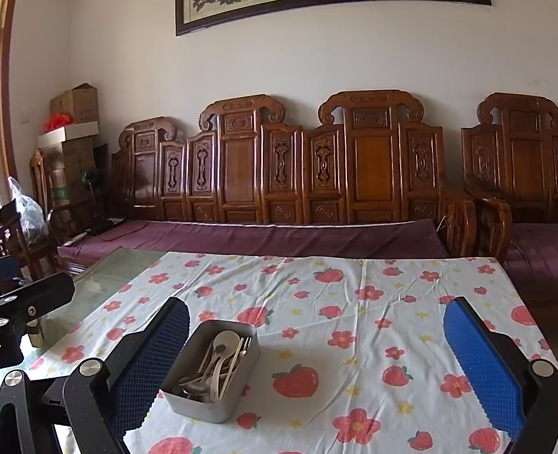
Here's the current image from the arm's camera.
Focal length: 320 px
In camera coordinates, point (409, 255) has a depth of 1.10 m.
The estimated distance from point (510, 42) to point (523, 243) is 1.03 m.
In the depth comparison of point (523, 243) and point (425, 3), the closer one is point (523, 243).
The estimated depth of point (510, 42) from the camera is 1.06 m.
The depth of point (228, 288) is 0.83 m.
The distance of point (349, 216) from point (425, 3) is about 1.17 m.
